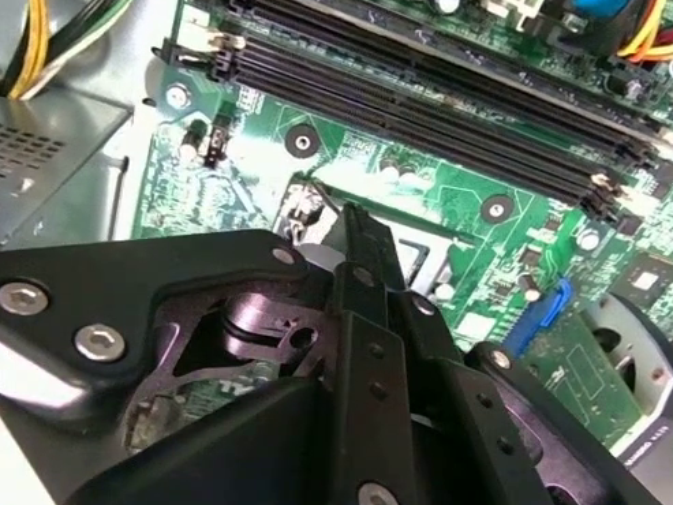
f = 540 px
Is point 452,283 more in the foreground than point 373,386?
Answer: No.
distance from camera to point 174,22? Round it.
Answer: About 17 centimeters.
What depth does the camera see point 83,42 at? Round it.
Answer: About 16 centimeters.
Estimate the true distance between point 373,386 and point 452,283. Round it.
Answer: About 14 centimeters.
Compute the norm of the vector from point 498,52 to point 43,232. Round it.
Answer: About 14 centimeters.
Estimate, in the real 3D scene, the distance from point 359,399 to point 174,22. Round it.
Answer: About 14 centimeters.
